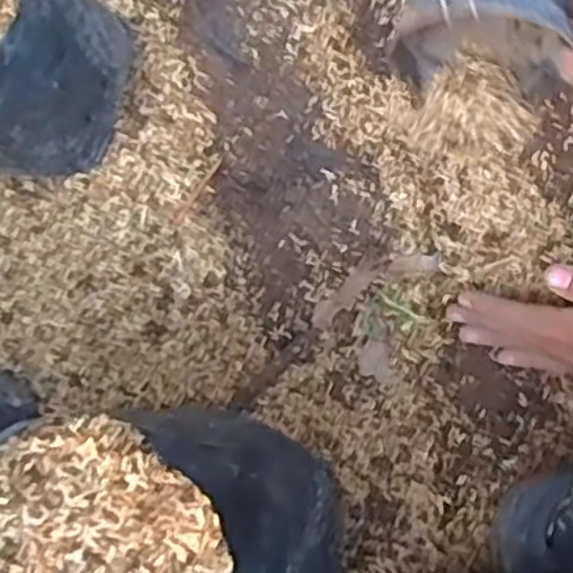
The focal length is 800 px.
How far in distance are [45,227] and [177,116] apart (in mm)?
125

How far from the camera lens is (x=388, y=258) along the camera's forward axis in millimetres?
581

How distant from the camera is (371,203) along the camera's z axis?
23.12 inches

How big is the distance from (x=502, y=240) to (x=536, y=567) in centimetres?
20.9

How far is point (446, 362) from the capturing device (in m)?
0.572

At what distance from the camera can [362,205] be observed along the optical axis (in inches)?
23.19

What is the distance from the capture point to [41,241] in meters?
0.597

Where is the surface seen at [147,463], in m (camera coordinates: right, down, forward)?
(-0.062, 0.080, 0.403)

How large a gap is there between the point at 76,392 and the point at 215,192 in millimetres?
169

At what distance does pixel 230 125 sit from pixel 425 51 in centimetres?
16.1

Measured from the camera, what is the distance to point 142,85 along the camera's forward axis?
24.75 inches

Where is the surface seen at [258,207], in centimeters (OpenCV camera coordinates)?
(-1.9, -6.1, 60.8)

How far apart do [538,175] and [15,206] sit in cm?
38.3

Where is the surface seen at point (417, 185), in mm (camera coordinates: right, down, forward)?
(97, -75, 580)

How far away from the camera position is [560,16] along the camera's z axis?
46.6 cm

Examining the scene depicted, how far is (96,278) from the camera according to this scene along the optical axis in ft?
1.945

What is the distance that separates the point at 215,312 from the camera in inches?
23.69
